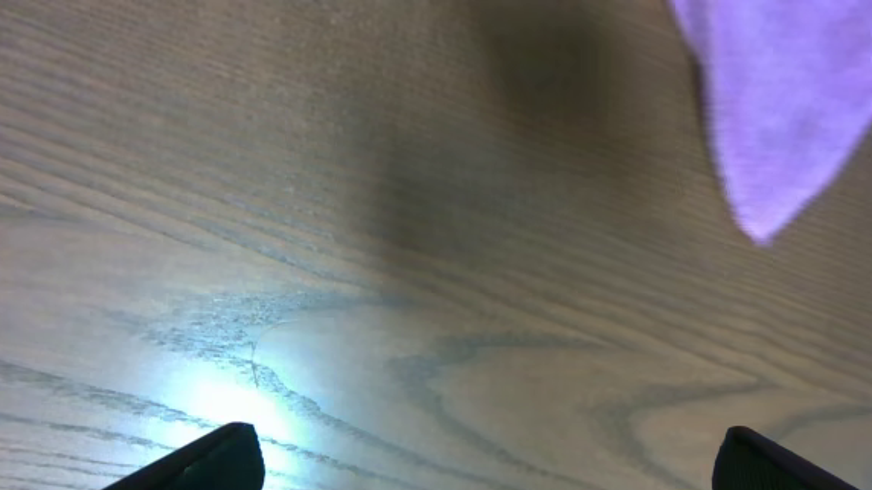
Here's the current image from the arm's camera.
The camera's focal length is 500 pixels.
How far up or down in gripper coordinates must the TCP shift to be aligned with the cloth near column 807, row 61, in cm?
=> 5.9 centimetres up
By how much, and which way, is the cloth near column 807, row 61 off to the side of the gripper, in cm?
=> 18.8 centimetres to the right
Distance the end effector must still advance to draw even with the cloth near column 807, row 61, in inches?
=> 9.5 inches
